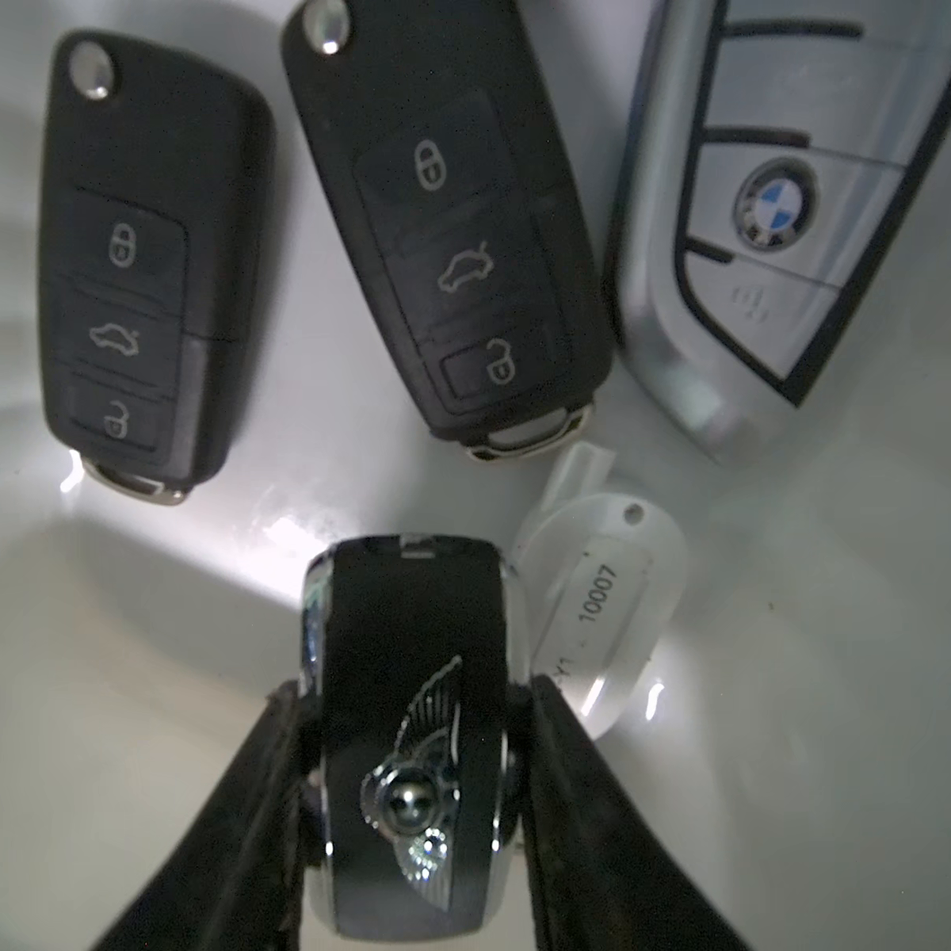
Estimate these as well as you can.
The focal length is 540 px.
As seen by the hand camera, should the hand move up or down to line up on the silver key located at [778, 213]?
up
What's the left-right separation from the fingertips to the silver key located at [778, 213]?
0.059 meters to the right
The silver key located at [778, 213] — how far ahead of the fingertips along the approach axis?
0.033 meters
